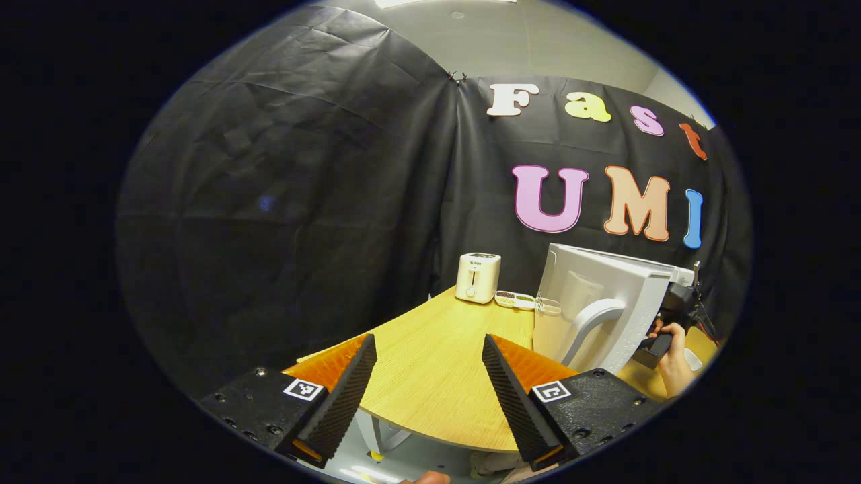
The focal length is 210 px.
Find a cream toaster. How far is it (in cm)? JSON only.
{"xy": [477, 277], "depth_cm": 64.0}
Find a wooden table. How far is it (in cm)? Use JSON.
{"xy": [430, 390], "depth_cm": 23.8}
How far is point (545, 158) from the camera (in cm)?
73.2
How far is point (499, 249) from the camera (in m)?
0.870
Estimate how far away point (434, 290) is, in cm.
96.5
